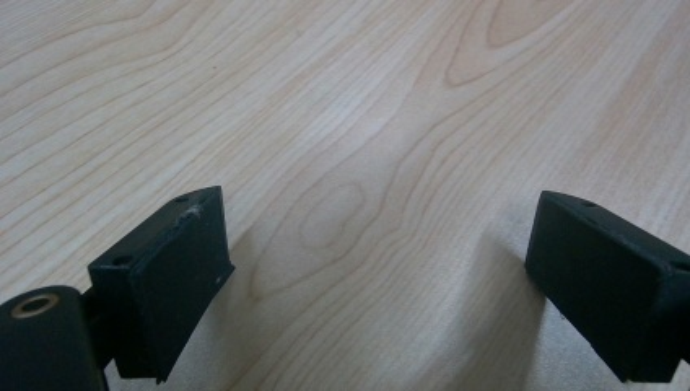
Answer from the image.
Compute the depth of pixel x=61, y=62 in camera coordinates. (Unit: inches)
around 5.2 inches
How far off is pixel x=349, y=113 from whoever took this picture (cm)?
around 12.1 centimeters
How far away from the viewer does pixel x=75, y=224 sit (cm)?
around 10.3 centimeters
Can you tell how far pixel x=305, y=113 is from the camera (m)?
around 0.121 meters
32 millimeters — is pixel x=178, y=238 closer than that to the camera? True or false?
false
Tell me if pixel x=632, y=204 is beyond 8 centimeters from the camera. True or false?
true
